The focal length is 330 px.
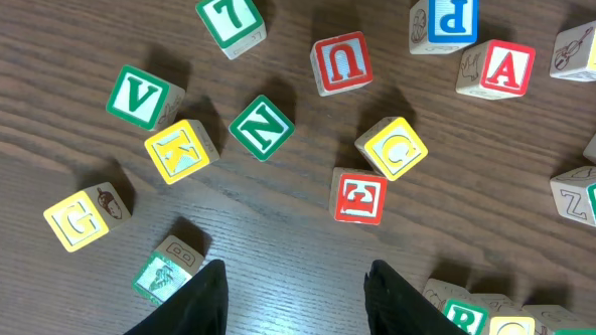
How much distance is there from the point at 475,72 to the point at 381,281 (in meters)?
0.173

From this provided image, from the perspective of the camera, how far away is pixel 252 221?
23.1cm

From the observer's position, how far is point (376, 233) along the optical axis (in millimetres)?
236

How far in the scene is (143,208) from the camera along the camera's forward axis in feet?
0.745

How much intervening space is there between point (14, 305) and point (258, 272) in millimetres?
177

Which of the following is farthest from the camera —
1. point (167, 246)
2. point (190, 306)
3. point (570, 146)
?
point (570, 146)

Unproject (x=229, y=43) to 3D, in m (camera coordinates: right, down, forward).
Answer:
(-0.040, -0.071, 0.187)

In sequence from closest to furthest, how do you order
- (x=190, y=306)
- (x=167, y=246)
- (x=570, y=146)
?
(x=190, y=306) < (x=167, y=246) < (x=570, y=146)

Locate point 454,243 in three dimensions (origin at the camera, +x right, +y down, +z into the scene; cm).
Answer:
(11.4, 5.6, 23.9)

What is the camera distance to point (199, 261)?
0.226 metres

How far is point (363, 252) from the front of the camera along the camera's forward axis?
23.7 cm

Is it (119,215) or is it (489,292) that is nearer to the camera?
(119,215)

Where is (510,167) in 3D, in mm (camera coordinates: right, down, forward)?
(152, 0, 234)

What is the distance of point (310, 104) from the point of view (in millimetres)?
223

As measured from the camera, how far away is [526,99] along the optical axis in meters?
0.228

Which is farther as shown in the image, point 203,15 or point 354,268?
point 354,268

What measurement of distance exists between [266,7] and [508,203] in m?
0.219

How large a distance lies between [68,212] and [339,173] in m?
0.167

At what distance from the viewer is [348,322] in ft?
0.800

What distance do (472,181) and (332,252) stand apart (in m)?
0.112

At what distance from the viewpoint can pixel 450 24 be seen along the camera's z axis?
0.624ft

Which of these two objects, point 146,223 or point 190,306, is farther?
point 146,223

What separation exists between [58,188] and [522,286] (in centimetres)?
34.2
